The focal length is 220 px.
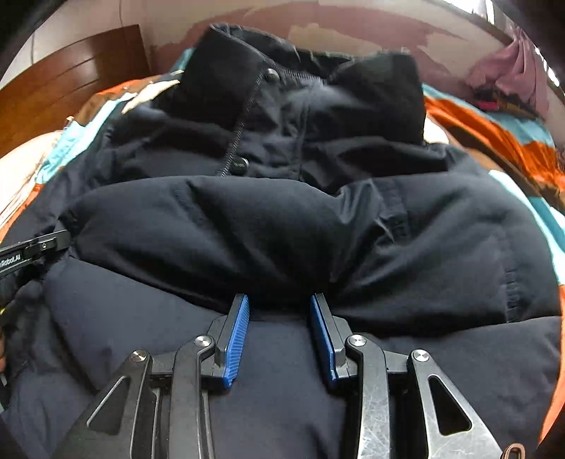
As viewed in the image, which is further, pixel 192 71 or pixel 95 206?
pixel 192 71

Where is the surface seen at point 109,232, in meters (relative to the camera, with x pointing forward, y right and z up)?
(0.097, -0.098, 0.007)

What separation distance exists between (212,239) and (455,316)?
0.125 m

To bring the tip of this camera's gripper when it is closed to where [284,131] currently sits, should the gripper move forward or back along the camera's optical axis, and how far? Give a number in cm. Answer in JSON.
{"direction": "forward", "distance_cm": 2.2}

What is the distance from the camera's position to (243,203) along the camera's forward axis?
97 millimetres

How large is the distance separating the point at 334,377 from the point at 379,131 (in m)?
0.161

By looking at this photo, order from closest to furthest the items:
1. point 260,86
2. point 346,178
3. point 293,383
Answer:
point 293,383 < point 346,178 < point 260,86

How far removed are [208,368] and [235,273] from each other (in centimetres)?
4.8

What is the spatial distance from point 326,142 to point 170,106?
161mm

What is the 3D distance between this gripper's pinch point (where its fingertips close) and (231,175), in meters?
0.091

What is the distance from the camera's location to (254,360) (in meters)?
0.079

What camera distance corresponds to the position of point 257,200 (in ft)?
0.319

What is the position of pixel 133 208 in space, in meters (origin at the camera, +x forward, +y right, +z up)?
(0.099, -0.081, 0.020)

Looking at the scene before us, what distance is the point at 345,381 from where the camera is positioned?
6.0 cm

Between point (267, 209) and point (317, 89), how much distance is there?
134 mm

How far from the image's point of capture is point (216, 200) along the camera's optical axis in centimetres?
9.8

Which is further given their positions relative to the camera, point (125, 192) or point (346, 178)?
point (346, 178)

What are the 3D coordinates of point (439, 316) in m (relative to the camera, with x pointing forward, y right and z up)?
(0.078, 0.076, -0.033)

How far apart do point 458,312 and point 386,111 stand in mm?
149

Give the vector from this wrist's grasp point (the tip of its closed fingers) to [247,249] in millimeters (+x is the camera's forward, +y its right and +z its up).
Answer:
(-32, -15, 35)

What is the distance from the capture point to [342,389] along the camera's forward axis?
0.204 feet

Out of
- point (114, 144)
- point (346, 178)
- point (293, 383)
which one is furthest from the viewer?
point (114, 144)

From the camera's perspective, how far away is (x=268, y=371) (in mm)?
75

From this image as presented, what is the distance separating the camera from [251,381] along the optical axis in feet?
0.227

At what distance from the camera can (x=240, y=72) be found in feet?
0.476

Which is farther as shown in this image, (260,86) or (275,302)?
(260,86)

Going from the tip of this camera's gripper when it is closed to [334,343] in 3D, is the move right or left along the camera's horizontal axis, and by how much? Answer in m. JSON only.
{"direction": "right", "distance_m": 0.019}
